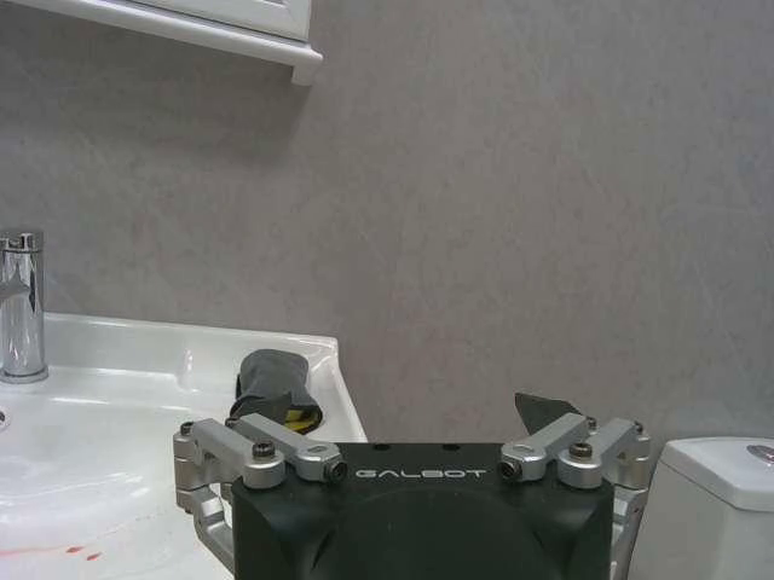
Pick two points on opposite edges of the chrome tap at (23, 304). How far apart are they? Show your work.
Actual size ≈ 18.9 cm
Edges: (23, 231), (23, 382)
Size in pixels = 382 - 231 = 151 px
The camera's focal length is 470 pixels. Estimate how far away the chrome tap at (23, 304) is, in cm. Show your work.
Distance from the camera = focal length × actual size / size in pixels = 470 × 18.9 / 151 = 58.8 cm
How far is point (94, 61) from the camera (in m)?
0.60
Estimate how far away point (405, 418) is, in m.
0.80
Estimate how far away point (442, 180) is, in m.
0.73
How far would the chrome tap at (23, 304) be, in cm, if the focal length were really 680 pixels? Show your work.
Distance from the camera = focal length × actual size / size in pixels = 680 × 18.9 / 151 = 85.1 cm
